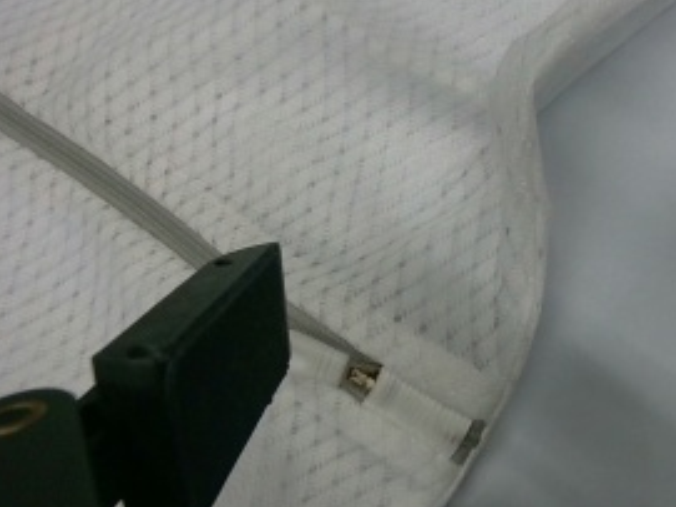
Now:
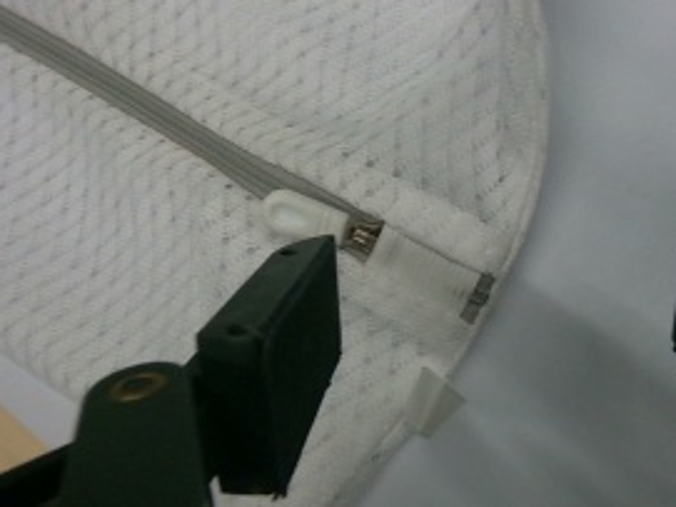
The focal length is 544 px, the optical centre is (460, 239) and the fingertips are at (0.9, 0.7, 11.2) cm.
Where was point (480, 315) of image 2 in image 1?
[470, 455]
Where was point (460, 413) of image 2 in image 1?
out of view
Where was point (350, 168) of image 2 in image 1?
[352, 311]
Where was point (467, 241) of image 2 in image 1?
[462, 388]
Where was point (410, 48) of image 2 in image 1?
[416, 183]
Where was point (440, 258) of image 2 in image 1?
[434, 403]
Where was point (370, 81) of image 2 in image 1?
[376, 214]
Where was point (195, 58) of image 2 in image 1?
[209, 179]
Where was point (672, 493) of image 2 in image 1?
out of view
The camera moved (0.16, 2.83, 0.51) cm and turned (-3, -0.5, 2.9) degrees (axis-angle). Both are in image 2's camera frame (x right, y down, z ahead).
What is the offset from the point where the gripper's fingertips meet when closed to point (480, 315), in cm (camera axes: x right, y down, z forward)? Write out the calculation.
Match in image 1: (470, 455)
Lens distortion: small
With the camera's turn undone = (470, 455) rotated by (3, 0.5, -2.9) degrees = (485, 422)
Shift in y = 422 - 315 = 107 px
Pixels from centre = 422 - 239 = 183 px
Depth = (focal length * move down - pixels from centre * move ahead) / shift = (544 * 2.83 - 183 * 0.51) / 107 = (1539.52 - 93.33) / 107 = 1446.19 / 107 = 13.5 cm
Right of the camera = (x - centre x) * depth / focal length = (480 - 460) * 13.5 / 544 = 0.5 cm
Down from the camera = (y - centre y) * depth / focal length = (315 - 239) * 13.5 / 544 = 1.9 cm
Offset = (right, down, depth) - fingertips = (0.5, 1.9, 13.5) - (0.9, 0.7, 11.2) = (-0.4, 1.2, 2.3) cm
Between the fingers? no
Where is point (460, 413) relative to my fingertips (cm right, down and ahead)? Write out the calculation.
Match in image 1: out of view, so can't triangulate
Depth by eye ~ 13.4 cm
Right of the camera = (x - centre x) * depth / focal length = (460 - 460) * 13.4 / 544 = 0.0 cm
Down from the camera = (y - centre y) * depth / focal length = (413 - 239) * 13.4 / 544 = 4.3 cm
Offset = (right, down, depth) - fingertips = (0.0, 4.3, 13.4) - (0.9, 0.7, 11.2) = (-0.9, 3.6, 2.2) cm
Between the fingers? no
